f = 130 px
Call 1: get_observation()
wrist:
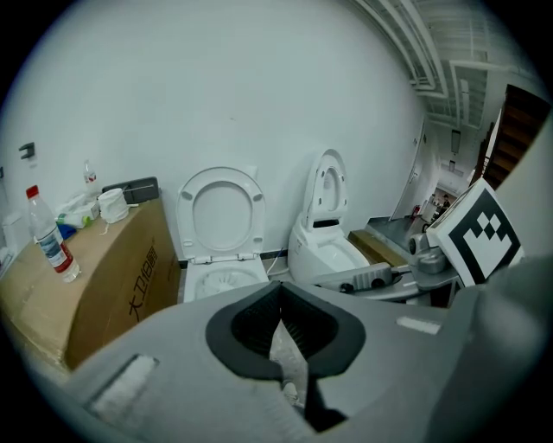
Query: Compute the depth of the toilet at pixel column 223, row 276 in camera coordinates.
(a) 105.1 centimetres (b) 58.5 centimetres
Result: b
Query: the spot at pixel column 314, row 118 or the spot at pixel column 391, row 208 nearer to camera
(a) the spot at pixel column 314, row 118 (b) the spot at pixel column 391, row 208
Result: a
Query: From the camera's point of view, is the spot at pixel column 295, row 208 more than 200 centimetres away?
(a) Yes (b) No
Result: b
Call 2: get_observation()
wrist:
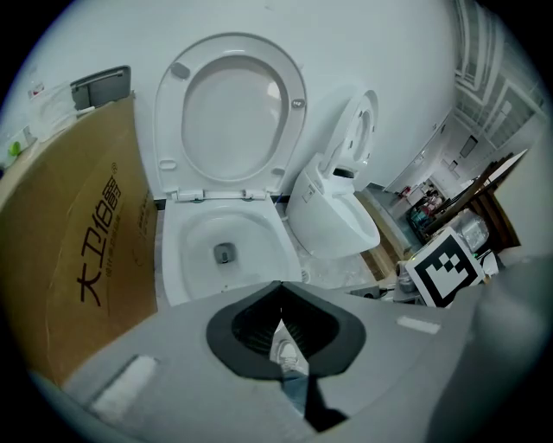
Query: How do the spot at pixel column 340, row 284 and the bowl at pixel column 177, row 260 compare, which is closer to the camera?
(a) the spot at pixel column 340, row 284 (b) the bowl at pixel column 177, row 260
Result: b
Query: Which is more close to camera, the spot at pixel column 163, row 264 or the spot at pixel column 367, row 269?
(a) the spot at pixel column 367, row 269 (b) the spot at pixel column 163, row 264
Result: b
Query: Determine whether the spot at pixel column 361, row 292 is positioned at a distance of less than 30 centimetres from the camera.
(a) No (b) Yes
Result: b
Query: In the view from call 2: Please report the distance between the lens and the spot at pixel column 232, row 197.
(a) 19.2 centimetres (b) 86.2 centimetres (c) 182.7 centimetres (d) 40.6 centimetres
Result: d
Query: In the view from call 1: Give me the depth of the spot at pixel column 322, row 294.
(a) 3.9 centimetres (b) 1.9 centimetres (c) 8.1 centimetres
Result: c
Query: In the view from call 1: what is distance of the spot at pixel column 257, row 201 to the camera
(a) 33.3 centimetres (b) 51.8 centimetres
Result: b
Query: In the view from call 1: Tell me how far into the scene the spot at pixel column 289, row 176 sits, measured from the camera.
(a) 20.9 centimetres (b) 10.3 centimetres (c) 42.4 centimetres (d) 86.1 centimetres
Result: d
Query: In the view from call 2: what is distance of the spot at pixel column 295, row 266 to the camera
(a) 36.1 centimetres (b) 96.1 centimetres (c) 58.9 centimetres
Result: a
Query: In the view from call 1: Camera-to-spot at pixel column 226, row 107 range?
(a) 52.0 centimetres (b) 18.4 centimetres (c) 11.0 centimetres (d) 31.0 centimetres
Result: a
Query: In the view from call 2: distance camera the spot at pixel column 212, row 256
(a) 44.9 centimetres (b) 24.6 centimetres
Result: a
